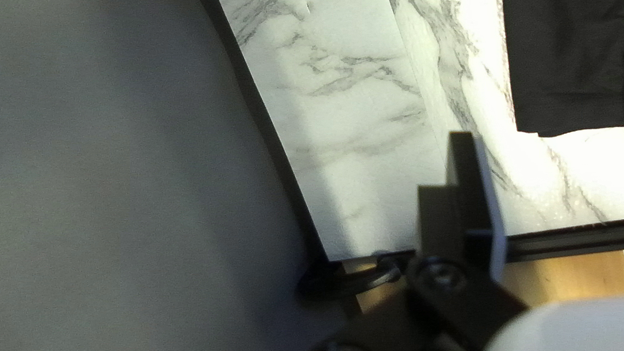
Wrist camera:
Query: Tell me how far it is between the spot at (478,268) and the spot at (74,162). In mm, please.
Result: Around 414 mm.
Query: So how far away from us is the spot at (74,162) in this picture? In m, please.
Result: I'd say 0.472 m.
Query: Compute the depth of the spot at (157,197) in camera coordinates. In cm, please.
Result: 53.0 cm from the camera.
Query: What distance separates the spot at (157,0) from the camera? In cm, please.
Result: It's roughly 56.4 cm from the lens.
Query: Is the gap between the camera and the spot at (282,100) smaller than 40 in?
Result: Yes
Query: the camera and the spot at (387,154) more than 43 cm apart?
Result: Yes
